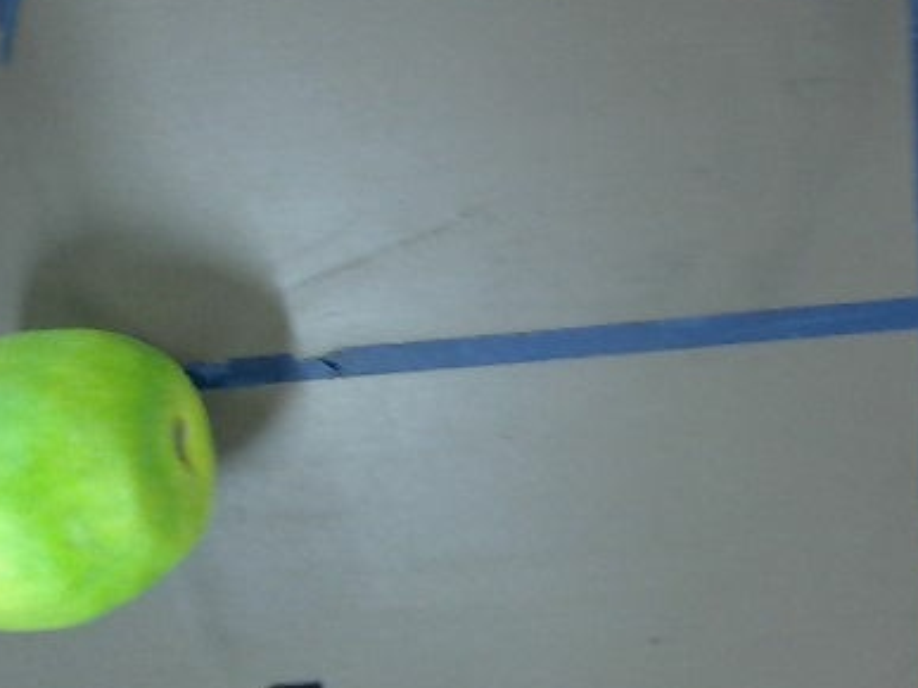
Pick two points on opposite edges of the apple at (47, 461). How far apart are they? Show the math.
True span ≈ 7.8 cm
Opposite edges: (16, 336), (88, 621)
Span in the image = √((88 − 16)² + (621 − 336)²) = 294 px
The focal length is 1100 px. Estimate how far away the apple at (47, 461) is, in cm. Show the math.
Depth = focal length × true span ÷ span in the image = 1100 × 7.8 ÷ 294 = 29.2 cm
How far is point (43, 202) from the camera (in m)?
0.32
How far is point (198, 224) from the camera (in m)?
0.32
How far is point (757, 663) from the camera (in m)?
0.36
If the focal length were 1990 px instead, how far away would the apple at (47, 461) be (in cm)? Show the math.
Depth = focal length × true span ÷ span in the image = 1990 × 7.8 ÷ 294 = 52.8 cm
